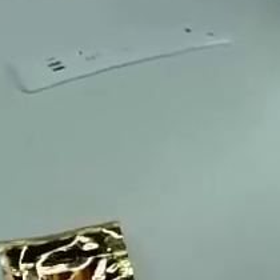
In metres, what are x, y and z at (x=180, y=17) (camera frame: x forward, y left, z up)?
(0.416, -0.074, 0.190)

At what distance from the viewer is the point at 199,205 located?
0.192 metres

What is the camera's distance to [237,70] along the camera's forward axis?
33.2 centimetres

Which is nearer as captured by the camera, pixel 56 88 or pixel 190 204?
pixel 190 204

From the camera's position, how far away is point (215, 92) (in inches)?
11.34

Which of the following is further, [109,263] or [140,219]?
[140,219]

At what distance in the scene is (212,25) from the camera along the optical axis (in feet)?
1.374

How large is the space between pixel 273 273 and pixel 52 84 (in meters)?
0.245

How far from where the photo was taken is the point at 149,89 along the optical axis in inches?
10.64

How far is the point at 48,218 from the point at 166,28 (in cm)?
31.0

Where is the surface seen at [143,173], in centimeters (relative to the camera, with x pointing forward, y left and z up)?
(20.2, -0.3, -2.4)

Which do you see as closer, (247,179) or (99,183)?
(99,183)

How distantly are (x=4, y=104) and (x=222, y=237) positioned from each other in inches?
8.14

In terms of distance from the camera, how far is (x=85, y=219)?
6.69 inches

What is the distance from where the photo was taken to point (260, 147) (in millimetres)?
245

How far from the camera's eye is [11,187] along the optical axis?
6.88 inches

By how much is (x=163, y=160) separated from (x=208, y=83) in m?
0.127
